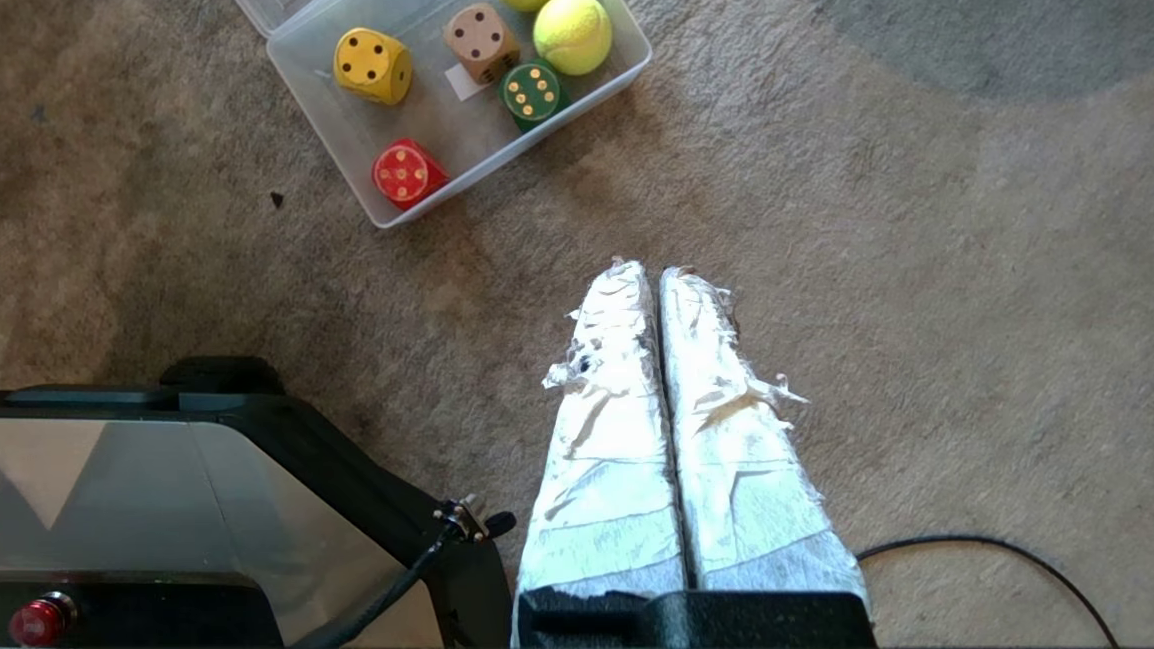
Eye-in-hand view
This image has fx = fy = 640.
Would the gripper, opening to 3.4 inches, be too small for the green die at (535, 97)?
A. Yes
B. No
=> B. No
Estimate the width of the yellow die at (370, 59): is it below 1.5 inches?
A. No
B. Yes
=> A. No
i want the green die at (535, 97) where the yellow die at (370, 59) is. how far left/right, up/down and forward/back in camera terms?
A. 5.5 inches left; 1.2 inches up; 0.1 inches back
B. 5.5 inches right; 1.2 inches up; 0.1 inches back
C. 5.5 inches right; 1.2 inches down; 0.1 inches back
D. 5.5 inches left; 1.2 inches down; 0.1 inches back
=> A. 5.5 inches left; 1.2 inches up; 0.1 inches back
